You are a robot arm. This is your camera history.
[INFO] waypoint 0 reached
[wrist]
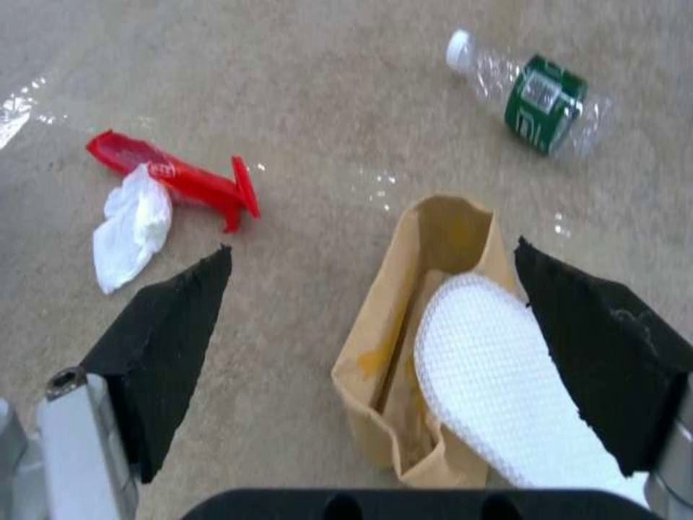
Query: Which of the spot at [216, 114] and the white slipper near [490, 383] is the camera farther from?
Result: the spot at [216, 114]
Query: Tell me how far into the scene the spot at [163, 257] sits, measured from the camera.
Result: around 364 mm
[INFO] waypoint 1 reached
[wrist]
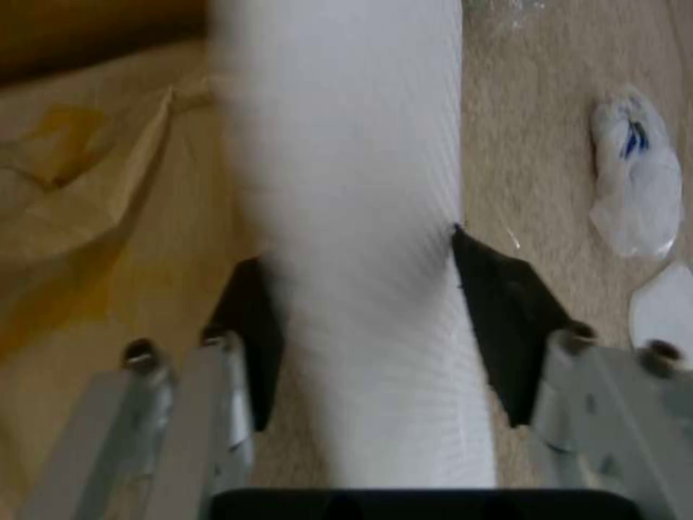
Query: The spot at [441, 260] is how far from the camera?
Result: around 145 mm
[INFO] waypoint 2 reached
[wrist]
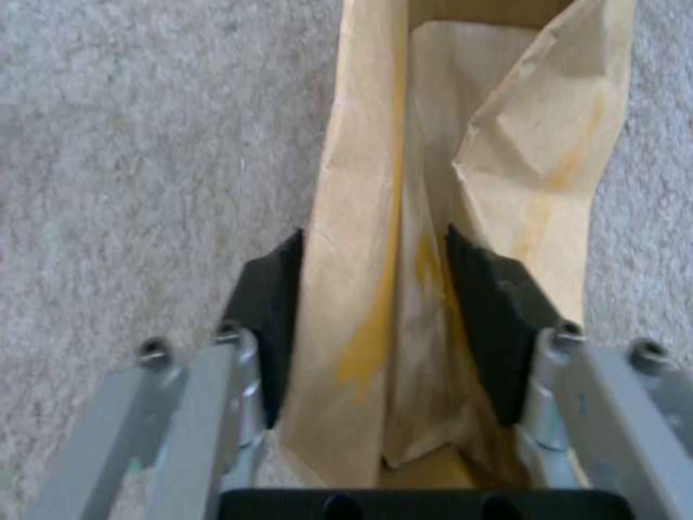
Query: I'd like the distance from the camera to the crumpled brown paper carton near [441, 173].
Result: around 130 mm
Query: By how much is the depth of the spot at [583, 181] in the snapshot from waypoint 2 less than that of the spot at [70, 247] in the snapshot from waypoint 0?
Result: 244 mm
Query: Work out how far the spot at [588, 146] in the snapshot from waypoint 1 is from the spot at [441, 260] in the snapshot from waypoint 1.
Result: around 307 mm
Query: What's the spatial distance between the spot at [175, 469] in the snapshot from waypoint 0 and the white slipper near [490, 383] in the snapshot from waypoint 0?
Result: around 244 mm
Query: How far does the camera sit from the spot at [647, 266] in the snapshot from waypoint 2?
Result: around 154 mm
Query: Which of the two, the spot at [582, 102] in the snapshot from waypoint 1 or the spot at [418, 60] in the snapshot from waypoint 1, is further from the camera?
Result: the spot at [582, 102] in the snapshot from waypoint 1
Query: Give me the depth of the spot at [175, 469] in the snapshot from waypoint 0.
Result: around 277 mm
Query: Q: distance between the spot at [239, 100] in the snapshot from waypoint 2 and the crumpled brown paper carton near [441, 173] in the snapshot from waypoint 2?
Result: around 91 mm
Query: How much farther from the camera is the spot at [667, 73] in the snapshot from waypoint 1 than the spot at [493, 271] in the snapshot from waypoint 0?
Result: 327 mm
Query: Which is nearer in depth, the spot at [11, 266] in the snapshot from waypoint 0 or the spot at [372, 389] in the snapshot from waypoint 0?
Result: the spot at [372, 389] in the snapshot from waypoint 0
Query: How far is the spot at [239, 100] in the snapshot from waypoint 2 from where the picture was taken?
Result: around 155 mm
